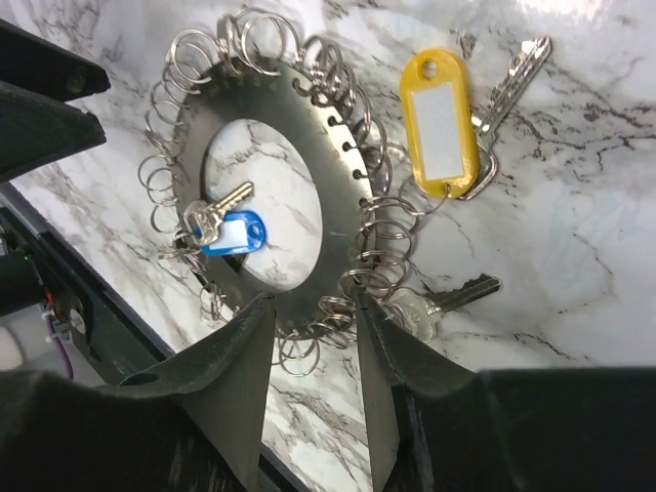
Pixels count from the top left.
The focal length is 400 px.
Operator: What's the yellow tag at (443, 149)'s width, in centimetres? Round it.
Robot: 2 centimetres.
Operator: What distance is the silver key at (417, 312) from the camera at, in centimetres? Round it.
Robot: 17 centimetres.
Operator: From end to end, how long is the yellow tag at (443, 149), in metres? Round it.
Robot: 0.05 metres.
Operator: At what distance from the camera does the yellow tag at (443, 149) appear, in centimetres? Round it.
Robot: 14 centimetres.
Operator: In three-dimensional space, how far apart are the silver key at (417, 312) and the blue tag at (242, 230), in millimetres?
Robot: 102 millimetres.
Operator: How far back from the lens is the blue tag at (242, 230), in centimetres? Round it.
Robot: 21 centimetres.
